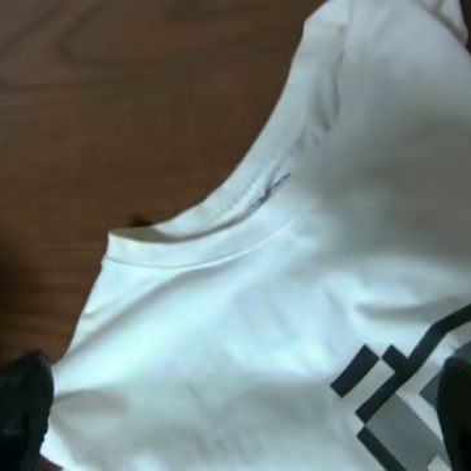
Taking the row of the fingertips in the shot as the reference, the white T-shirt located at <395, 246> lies above it.
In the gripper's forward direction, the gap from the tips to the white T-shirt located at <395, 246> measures 113 mm.
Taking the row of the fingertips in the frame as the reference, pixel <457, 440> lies below it.
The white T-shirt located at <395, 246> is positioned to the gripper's right.
